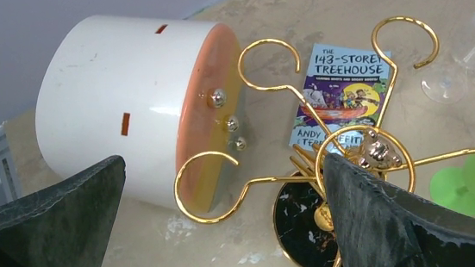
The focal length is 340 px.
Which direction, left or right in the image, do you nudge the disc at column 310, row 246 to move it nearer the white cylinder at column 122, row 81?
Left
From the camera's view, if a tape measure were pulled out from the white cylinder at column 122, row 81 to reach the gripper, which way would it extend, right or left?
Right
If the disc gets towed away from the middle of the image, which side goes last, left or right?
Left
